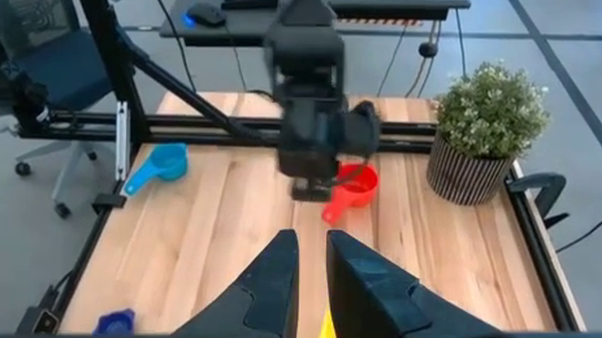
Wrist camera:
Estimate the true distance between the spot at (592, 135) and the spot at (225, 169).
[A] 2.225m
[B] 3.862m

[A] 2.225m

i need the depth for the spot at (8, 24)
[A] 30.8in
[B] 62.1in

[B] 62.1in

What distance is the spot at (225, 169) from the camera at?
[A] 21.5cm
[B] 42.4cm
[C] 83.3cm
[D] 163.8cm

[C] 83.3cm

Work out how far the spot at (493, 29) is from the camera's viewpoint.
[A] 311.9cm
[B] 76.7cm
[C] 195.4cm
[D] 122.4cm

[A] 311.9cm

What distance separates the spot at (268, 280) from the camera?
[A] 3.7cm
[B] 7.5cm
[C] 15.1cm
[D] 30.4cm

[B] 7.5cm

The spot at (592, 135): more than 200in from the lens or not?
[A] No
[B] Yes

[A] No

